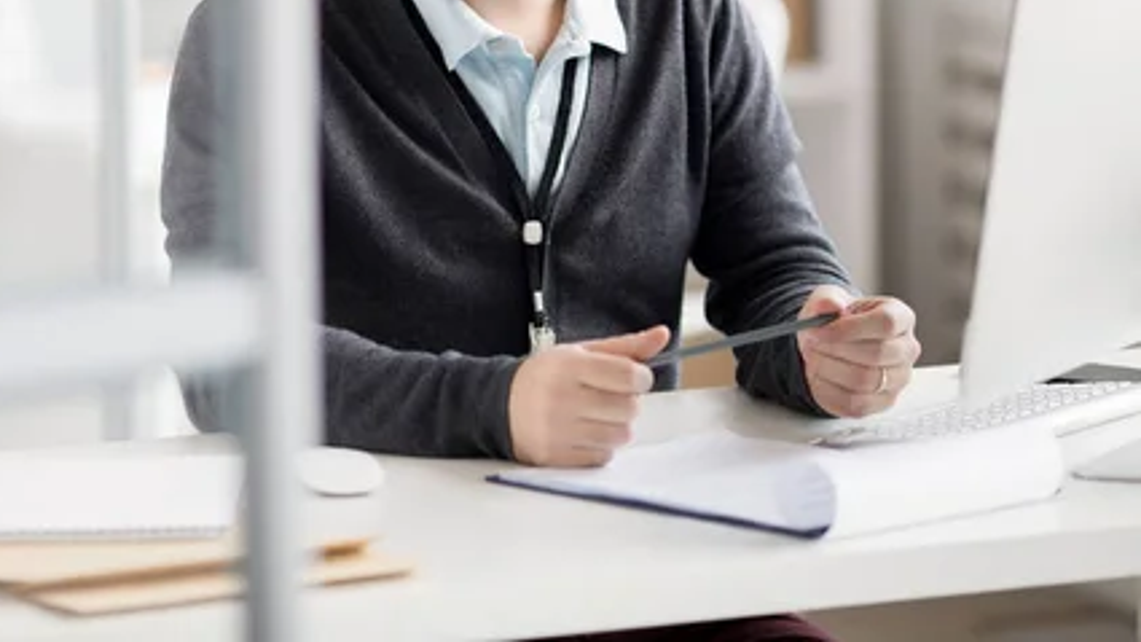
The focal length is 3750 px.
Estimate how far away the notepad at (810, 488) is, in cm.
213.4
